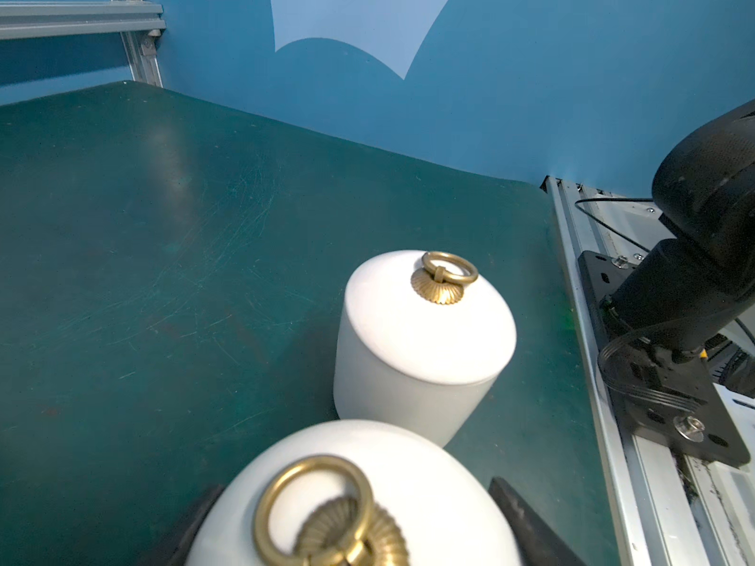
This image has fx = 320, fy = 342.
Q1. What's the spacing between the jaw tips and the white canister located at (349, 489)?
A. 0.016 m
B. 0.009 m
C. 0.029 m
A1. C.

